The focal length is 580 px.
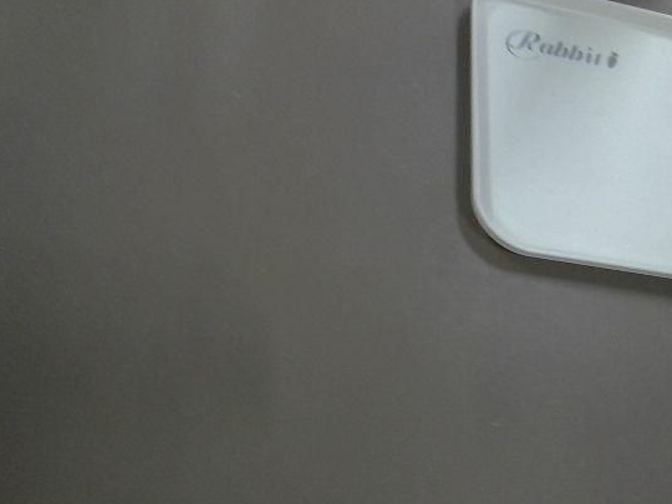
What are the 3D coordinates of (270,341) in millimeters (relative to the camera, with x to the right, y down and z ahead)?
(-34, 46, 299)

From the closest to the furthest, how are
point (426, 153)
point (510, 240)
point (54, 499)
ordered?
point (54, 499), point (510, 240), point (426, 153)

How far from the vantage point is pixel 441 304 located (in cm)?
32.2

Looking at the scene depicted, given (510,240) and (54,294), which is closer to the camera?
(54,294)

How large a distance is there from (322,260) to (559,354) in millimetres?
142

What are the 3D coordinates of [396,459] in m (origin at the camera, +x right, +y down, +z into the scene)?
(0.030, 0.103, 0.284)

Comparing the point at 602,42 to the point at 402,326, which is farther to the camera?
the point at 602,42

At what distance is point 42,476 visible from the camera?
0.852 ft

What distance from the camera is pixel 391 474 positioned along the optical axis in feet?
0.920

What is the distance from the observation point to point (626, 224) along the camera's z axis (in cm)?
36.0

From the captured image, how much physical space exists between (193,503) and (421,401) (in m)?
0.120

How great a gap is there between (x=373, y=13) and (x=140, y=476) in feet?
1.071

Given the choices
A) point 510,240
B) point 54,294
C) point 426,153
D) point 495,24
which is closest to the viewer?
point 54,294

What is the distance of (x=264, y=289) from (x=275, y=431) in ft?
0.242

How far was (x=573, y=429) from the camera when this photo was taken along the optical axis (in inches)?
11.92

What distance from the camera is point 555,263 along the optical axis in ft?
1.130

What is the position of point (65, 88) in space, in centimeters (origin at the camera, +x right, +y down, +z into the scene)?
(-15.8, -9.5, 34.4)

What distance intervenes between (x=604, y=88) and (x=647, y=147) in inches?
2.08

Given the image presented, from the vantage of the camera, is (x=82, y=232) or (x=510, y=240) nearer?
(x=82, y=232)

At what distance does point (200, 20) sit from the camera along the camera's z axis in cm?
38.1

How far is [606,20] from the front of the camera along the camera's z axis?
1.442 ft

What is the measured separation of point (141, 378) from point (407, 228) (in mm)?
166

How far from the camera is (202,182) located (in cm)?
33.2
